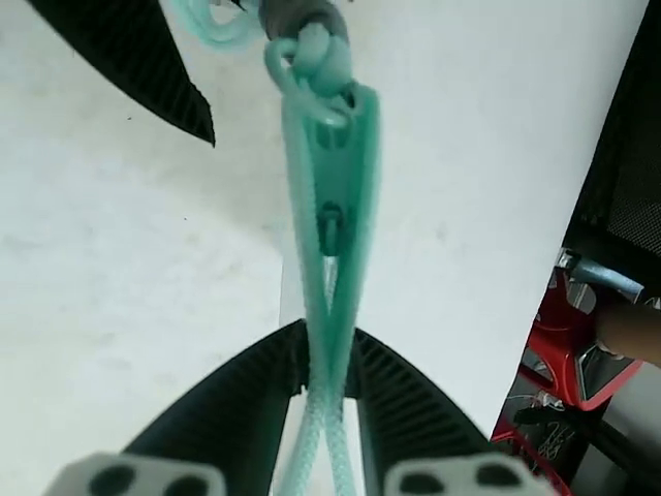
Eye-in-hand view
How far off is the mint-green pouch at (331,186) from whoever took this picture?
12.5 cm
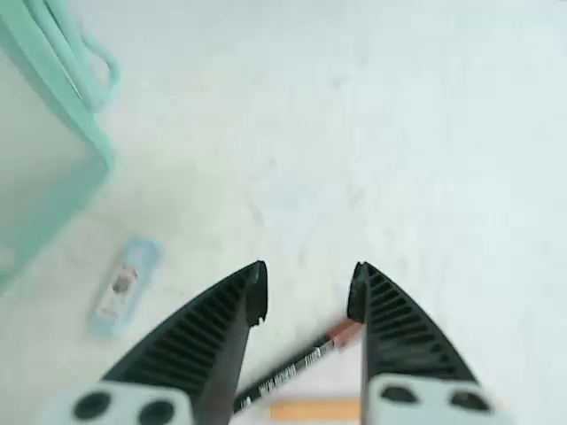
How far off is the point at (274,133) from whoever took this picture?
34.0 cm
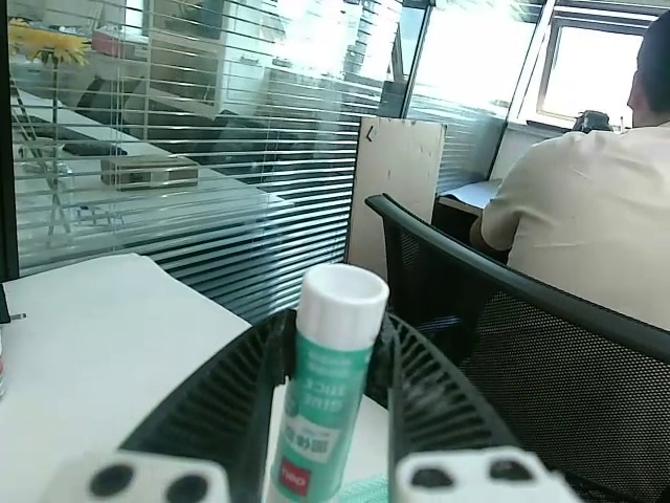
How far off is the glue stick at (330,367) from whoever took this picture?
12.6 cm
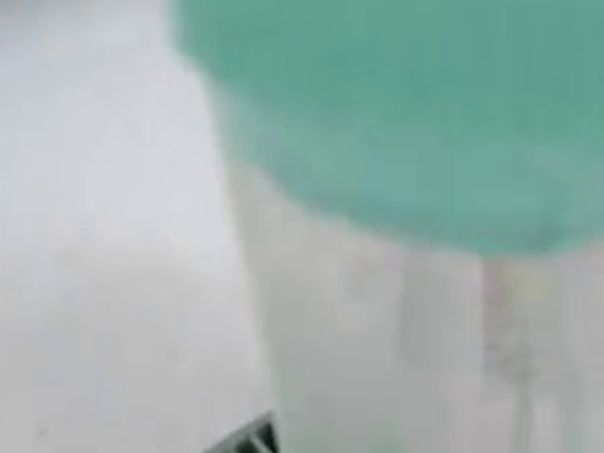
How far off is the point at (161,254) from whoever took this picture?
30.2 cm
